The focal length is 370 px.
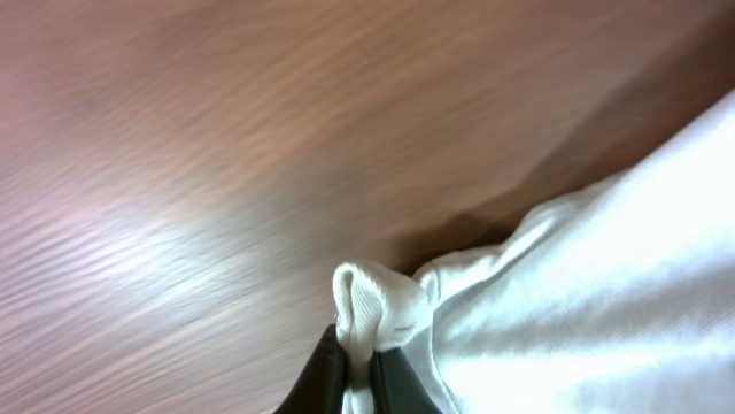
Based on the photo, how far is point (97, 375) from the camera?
12.4 cm

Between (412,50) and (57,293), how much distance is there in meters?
0.136

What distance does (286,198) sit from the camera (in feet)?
0.343

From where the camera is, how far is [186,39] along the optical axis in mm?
104

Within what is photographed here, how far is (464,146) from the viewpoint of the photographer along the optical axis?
0.311 feet

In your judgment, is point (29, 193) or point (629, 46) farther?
point (29, 193)

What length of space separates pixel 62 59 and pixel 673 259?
180mm

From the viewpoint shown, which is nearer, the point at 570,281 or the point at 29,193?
the point at 570,281

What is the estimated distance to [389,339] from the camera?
8.6 cm

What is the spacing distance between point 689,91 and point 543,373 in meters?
0.078

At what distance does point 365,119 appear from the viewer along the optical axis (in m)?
0.098

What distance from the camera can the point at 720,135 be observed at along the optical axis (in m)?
0.086

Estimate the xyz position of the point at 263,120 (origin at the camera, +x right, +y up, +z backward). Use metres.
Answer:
(-0.028, 0.024, -0.103)

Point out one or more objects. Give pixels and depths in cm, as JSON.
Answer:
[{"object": "white shirt", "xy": [597, 276], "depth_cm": 9.5}]

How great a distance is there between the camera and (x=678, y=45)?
84 mm

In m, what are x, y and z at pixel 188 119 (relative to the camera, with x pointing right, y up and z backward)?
(-0.050, 0.025, -0.107)

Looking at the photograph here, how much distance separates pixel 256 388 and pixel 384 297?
56 millimetres

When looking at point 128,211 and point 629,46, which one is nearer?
point 629,46
